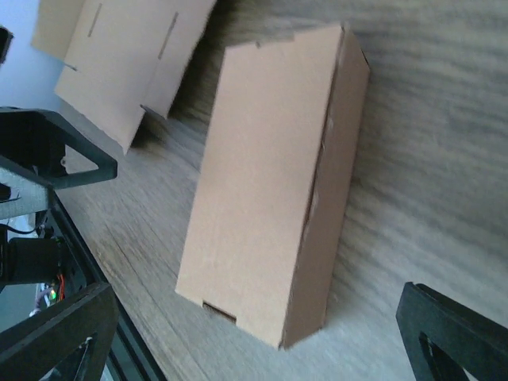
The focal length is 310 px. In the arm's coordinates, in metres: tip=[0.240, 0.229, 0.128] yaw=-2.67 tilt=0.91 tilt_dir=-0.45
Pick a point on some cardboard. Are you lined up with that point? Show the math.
Cardboard: pixel (265, 225)
Going straight down, the gripper lands at: (377, 285)
Error right in the image ≈ -0.044 m
Error up in the image ≈ 0.034 m
Image right, in the arm's axes = (cos(yaw), sin(yaw)) = (cos(-2.67), sin(-2.67)) = (-0.891, -0.454)
Image up, in the arm's axes = (-sin(yaw), cos(yaw)) = (0.454, -0.891)
Move = error right × image right + error up × image up = -0.044 × (-0.891, -0.454) + 0.034 × (0.454, -0.891) = (0.055, -0.010) m
New position = tip + move = (0.240, 0.229) + (0.055, -0.010) = (0.295, 0.219) m
Length of the move = √(0.055² + (-0.010)²) = 0.056 m
Lined up (within 0.02 m)? 0.056 ≥ 0.02, so no
